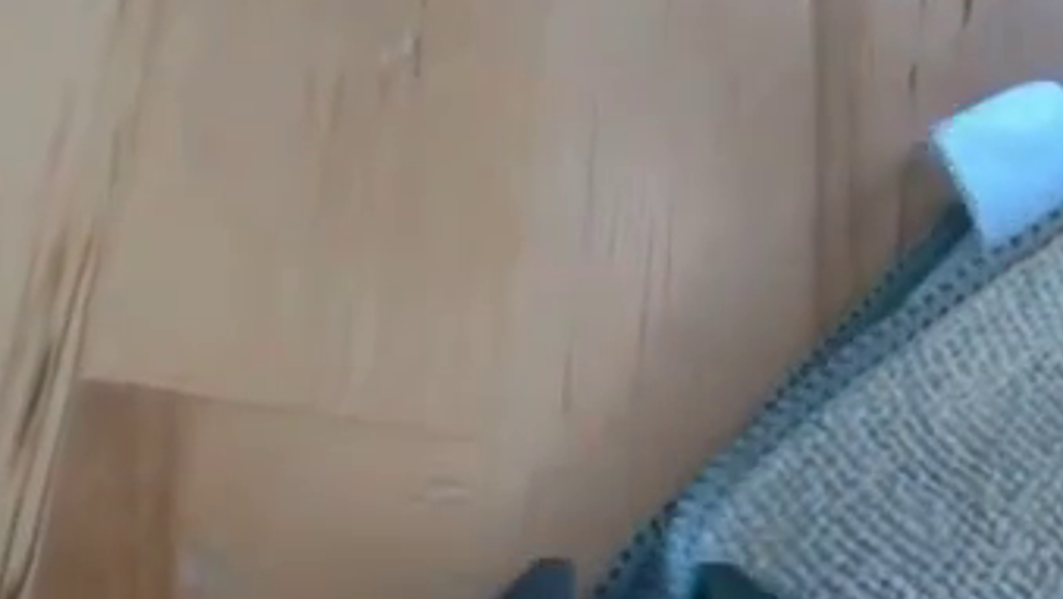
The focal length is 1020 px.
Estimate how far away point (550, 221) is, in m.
0.11
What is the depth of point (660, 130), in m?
0.12
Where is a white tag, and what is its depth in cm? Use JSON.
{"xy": [1017, 148], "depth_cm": 11.6}
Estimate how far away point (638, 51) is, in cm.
11.6
